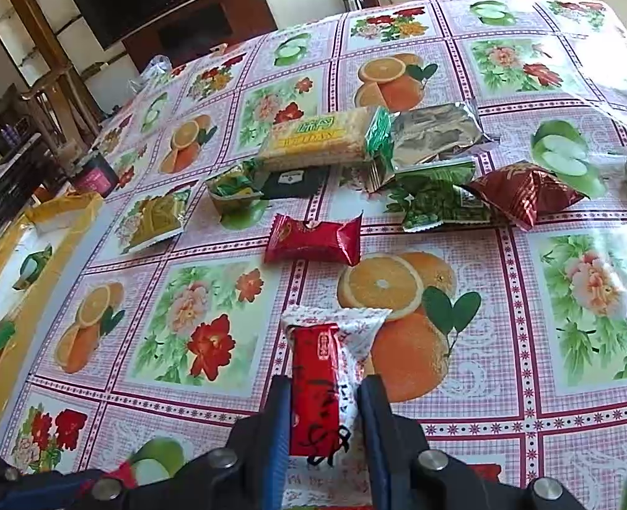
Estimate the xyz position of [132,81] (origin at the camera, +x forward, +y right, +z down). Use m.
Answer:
(2.198, -1.217, -1.200)

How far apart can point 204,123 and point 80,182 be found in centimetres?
17.7

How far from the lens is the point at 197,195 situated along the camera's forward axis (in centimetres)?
34.1

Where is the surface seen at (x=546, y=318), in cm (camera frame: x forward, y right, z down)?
(15.6, 11.1, 2.8)

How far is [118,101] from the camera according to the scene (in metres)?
2.539

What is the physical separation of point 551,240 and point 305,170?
0.179 meters

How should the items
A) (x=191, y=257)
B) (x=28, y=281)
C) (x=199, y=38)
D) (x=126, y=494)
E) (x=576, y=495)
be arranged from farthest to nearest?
(x=199, y=38) → (x=28, y=281) → (x=191, y=257) → (x=576, y=495) → (x=126, y=494)

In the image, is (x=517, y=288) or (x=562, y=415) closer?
(x=562, y=415)

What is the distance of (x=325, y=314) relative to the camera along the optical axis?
0.129 m

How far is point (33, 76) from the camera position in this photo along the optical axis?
2.218 metres

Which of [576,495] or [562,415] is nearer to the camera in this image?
[576,495]

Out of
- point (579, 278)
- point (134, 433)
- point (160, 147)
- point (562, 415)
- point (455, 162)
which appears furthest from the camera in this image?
point (160, 147)

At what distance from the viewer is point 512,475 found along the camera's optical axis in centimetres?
11.7

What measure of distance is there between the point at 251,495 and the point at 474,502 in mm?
45

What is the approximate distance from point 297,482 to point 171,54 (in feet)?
9.176

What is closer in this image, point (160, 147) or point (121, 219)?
point (121, 219)

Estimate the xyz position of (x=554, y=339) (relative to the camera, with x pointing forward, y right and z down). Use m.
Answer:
(0.148, 0.111, 0.037)

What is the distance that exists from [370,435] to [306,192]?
0.693ft

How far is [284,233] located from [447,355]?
123 mm

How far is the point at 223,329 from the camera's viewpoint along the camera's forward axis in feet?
0.720

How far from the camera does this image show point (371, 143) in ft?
0.829

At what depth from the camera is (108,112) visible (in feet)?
8.492

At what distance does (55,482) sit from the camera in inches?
4.50
